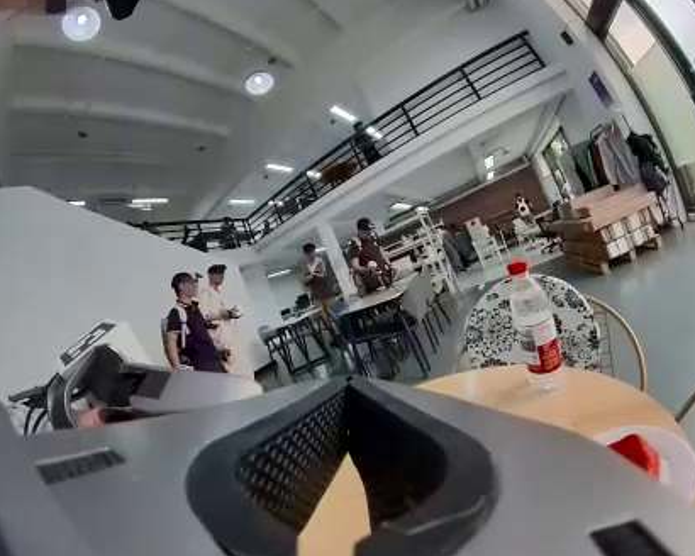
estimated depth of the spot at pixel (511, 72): 9 feet
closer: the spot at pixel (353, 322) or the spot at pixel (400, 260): The spot at pixel (353, 322)
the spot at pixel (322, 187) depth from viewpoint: 17 feet
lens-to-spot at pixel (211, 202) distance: 19 feet
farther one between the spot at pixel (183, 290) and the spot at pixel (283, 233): The spot at pixel (283, 233)
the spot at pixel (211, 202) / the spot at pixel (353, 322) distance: 18 feet
